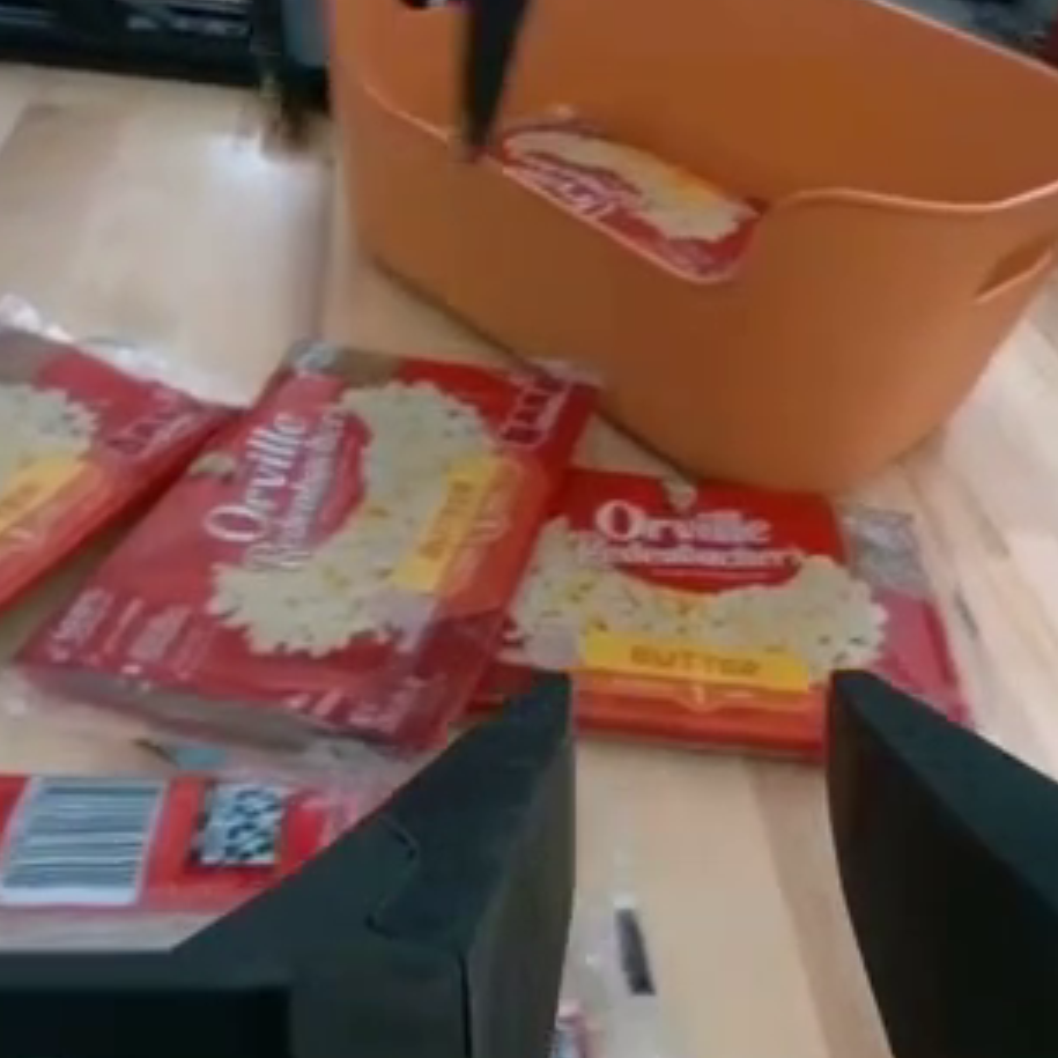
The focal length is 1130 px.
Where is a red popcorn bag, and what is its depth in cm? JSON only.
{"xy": [286, 619], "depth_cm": 27.8}
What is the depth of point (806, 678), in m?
0.30
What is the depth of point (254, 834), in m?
0.23
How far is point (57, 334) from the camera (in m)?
0.38
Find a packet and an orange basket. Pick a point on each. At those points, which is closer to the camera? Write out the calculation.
Packet: at (709, 587), depth: about 32.1 cm
Orange basket: at (917, 150), depth: about 45.8 cm
Compare the depths: 32.1 < 45.8
Answer: packet
